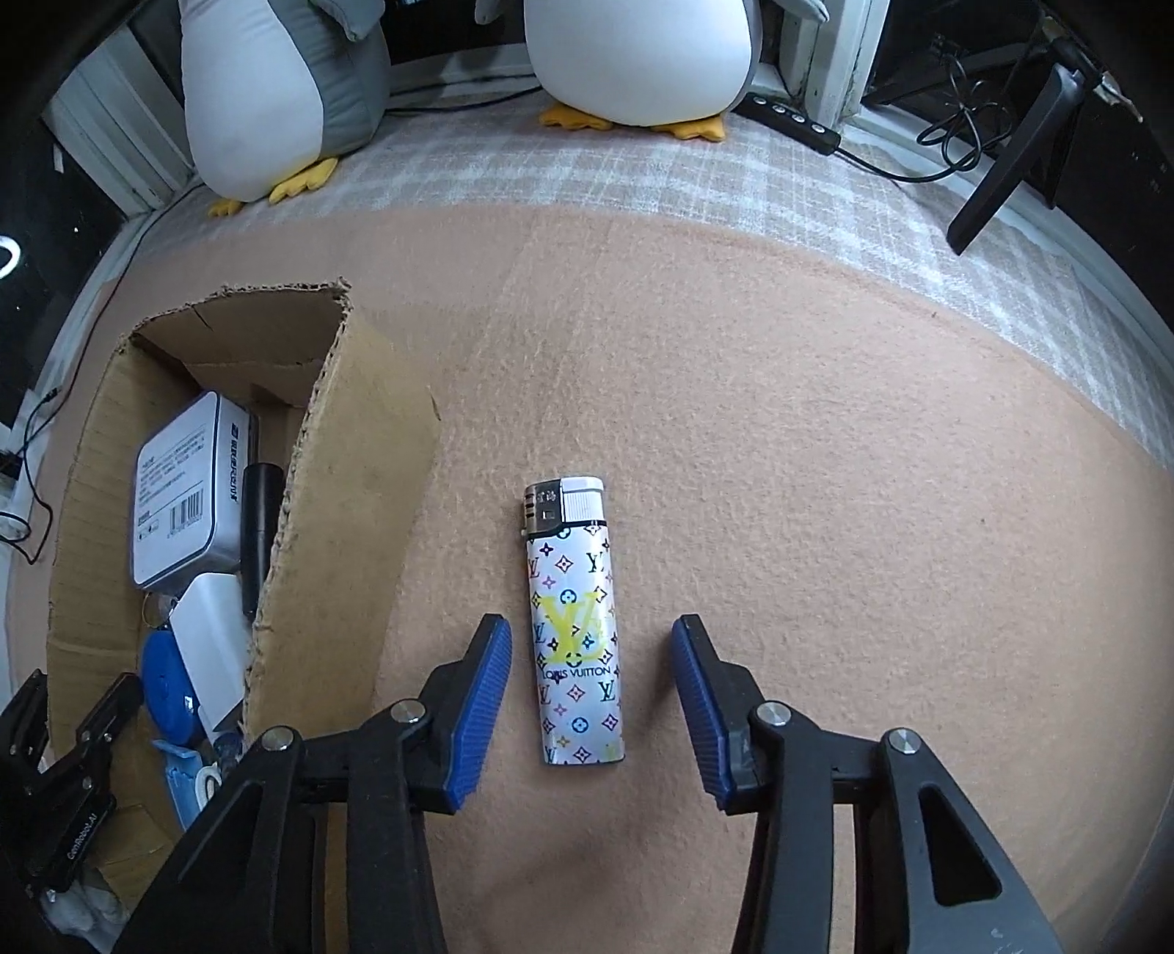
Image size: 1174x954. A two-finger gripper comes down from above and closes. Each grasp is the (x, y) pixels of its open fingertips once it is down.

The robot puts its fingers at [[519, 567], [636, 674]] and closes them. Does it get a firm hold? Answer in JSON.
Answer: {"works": false, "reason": "slips"}

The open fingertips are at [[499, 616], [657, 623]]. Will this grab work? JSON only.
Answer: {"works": true}

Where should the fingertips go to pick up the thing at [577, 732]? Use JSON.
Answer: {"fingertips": [[557, 473], [592, 772]]}

